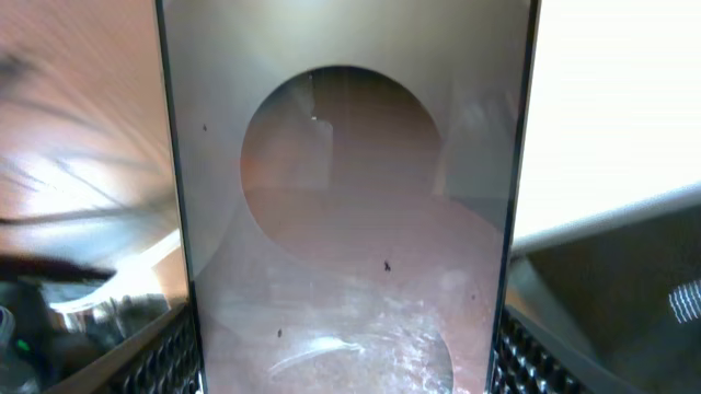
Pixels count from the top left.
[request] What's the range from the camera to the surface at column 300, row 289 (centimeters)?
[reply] 8.8 cm
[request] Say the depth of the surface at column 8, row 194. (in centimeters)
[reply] 33.1 cm
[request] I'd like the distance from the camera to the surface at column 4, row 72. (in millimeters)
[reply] 243 mm
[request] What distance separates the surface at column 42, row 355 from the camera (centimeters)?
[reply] 38.8 cm
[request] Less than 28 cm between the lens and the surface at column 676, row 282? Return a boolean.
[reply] false
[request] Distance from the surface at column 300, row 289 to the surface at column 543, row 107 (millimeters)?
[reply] 616 mm
